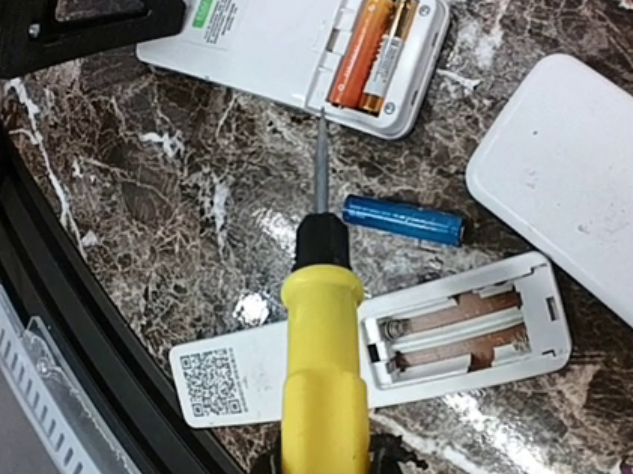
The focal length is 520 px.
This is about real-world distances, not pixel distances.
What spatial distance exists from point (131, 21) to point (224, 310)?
0.127 metres

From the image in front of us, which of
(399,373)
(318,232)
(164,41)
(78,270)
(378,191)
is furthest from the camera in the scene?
(78,270)

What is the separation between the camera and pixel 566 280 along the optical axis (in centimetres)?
15.0

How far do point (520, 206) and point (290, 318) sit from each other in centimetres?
7.6

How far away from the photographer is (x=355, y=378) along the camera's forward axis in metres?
0.098

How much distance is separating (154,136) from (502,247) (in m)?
0.166

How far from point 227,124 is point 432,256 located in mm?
104

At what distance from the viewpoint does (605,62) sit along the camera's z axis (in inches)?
5.61

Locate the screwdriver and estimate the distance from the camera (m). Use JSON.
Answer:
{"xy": [321, 349], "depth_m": 0.100}

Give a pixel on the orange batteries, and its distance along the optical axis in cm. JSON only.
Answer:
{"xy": [369, 54], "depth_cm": 16.7}

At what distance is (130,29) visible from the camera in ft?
0.630

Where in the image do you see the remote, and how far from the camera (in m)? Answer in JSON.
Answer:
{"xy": [265, 23], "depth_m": 0.185}

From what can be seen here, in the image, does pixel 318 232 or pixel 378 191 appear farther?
pixel 378 191

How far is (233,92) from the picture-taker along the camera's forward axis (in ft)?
0.699

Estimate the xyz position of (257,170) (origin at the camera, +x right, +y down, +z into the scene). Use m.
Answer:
(-0.024, -0.027, 0.206)

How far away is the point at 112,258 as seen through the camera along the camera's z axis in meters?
0.249

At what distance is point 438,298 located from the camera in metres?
0.149

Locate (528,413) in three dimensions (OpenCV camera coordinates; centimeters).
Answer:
(7.0, 5.9, 15.4)

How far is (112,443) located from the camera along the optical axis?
0.245 metres
